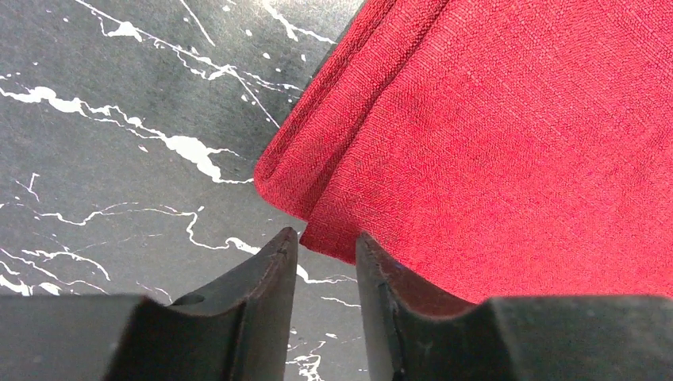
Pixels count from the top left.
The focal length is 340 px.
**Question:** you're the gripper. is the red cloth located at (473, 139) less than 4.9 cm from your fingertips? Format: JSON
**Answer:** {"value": false}

